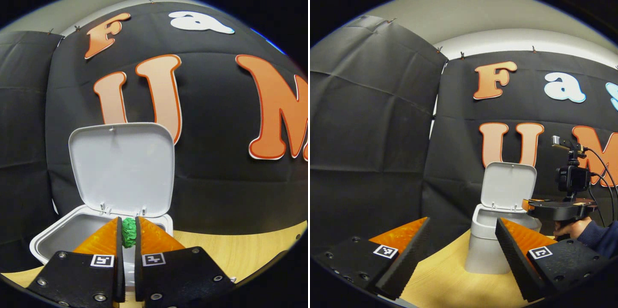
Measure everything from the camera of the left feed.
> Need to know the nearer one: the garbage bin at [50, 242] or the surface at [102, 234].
The surface at [102, 234] is in front.
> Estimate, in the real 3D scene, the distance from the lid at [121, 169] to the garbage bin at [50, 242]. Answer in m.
Just about 0.223 m.
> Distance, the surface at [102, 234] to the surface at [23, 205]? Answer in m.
Straight line: 0.635 m.
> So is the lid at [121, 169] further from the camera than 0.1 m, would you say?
Yes.
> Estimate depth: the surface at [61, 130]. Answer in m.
It's roughly 0.521 m from the lens.
